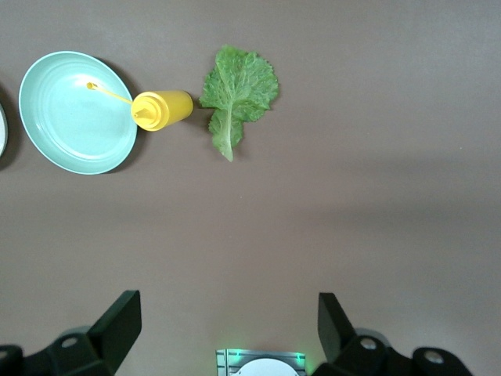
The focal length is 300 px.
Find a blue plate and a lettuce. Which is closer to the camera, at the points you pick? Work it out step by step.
Blue plate: at (81, 127), depth ≈ 52.3 cm
Lettuce: at (240, 86), depth ≈ 47.3 cm
Comparison: 47.3 < 52.3
Answer: lettuce
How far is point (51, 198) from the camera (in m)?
0.58
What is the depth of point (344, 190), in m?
0.54
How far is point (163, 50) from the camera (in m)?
0.48
